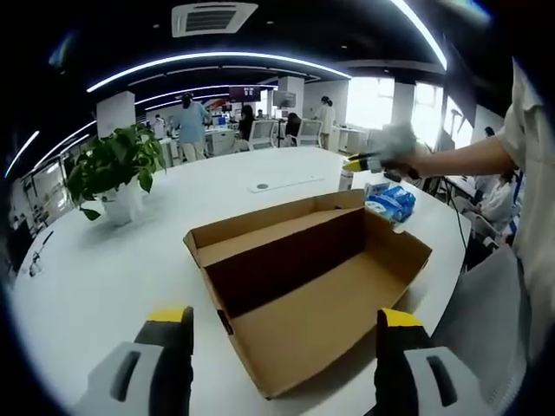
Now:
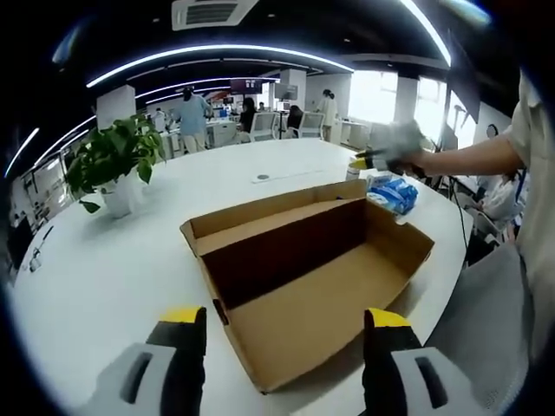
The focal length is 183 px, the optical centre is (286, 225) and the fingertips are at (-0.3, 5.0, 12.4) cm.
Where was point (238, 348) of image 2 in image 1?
[243, 357]
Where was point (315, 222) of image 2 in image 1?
[315, 232]
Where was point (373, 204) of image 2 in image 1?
[371, 213]
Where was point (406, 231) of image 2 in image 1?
[403, 240]
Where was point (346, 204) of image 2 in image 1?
[345, 215]
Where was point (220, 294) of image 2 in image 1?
[224, 304]
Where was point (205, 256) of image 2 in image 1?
[208, 267]
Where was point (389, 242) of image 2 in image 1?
[387, 250]
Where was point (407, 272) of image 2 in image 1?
[405, 280]
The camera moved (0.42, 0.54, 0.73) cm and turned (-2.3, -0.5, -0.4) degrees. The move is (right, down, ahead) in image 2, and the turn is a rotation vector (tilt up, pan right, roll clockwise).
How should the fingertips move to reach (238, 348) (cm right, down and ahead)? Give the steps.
Same point in image 1: (243, 357)
Lens distortion: too large to triangulate
Depth ≈ 11.5 cm
Right of the camera ≈ -3.7 cm
Down from the camera ≈ 9.4 cm
From the fingertips = (right, down, depth) - fingertips = (-3.7, 9.4, 11.5) - (-0.3, 5.0, 12.4) = (-3.4, 4.4, -0.9) cm
Is that point where the fingertips would close? no
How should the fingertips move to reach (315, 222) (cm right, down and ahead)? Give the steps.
Same point in image 1: (315, 232)
Lens distortion: small
Without the rotation = (315, 232) rotated by (2.3, 0.5, 0.4) degrees = (317, 225)
Parallax in y = 225 - 222 = 3 px, too small to triangulate
Depth ≈ 26.3 cm
Right of the camera = (x - centre x) · depth / focal length = (315 - 286) · 26.3 / 183 = 4.2 cm
Down from the camera = (y - centre y) · depth / focal length = (222 - 225) · 26.3 / 183 = -0.4 cm
From the fingertips = (right, down, depth) - fingertips = (4.2, -0.4, 26.3) - (-0.3, 5.0, 12.4) = (4.5, -5.4, 13.9) cm
Is that point where the fingertips would close? no
